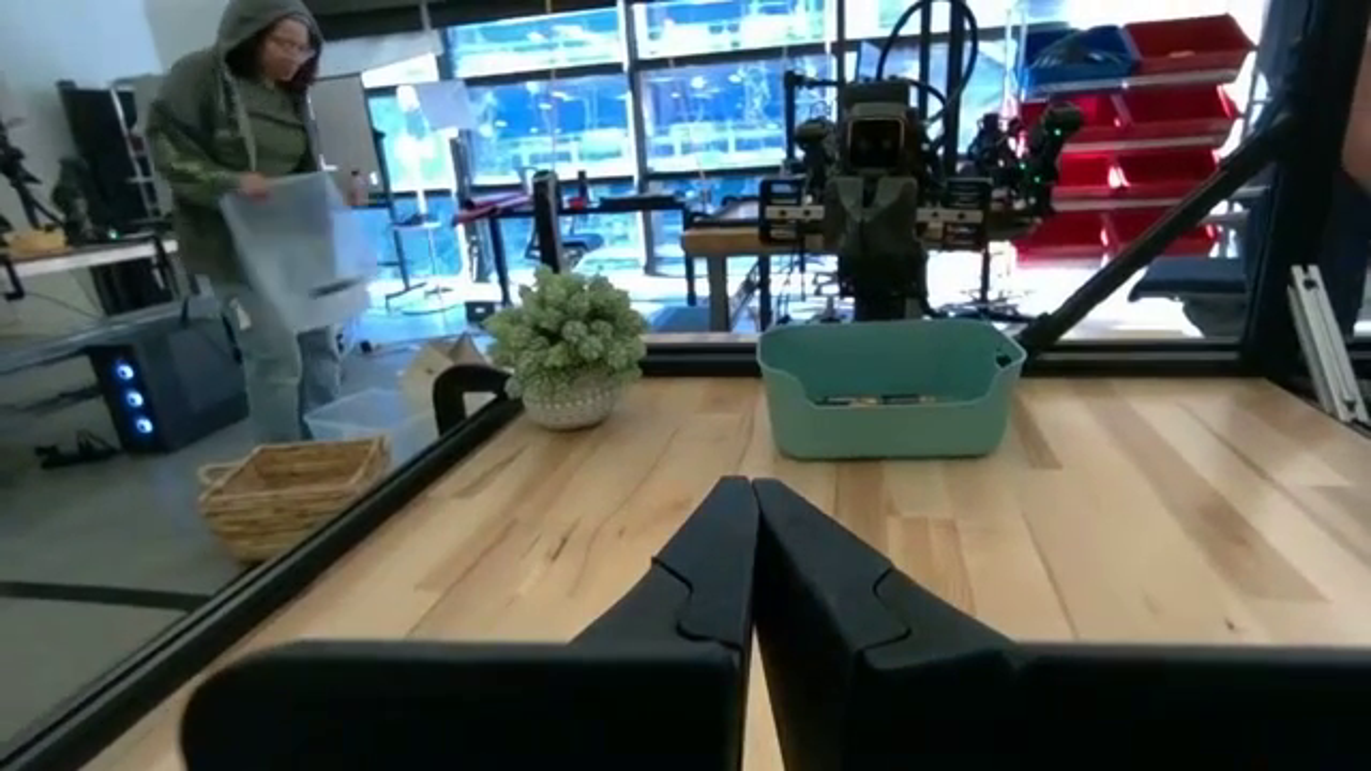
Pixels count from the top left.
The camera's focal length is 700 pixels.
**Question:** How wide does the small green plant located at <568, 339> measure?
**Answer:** approximately 12.7 cm

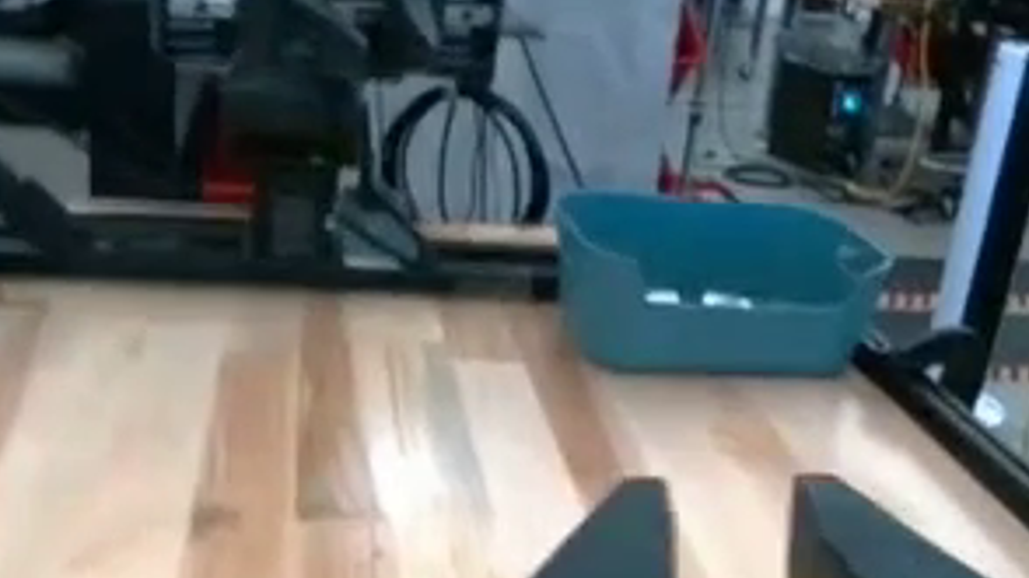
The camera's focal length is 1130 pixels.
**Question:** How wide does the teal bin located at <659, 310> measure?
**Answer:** approximately 19.9 cm

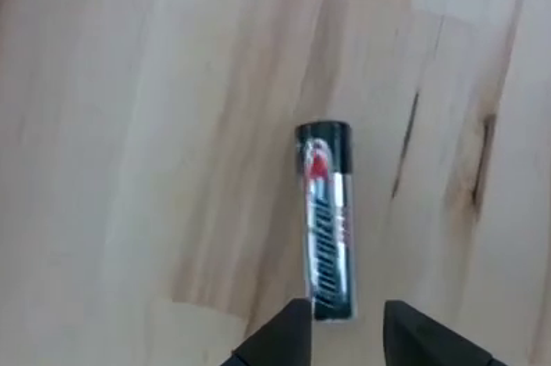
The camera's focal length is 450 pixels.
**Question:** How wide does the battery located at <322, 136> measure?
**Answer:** approximately 1.2 cm

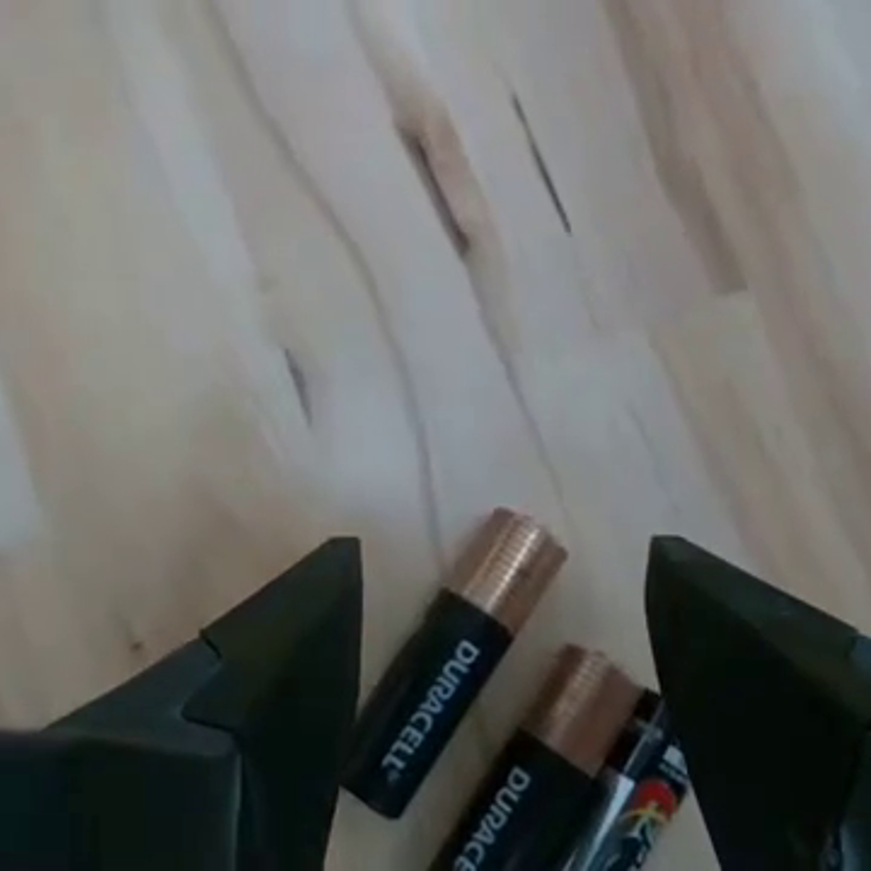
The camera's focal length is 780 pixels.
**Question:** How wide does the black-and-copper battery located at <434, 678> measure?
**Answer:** approximately 1.2 cm

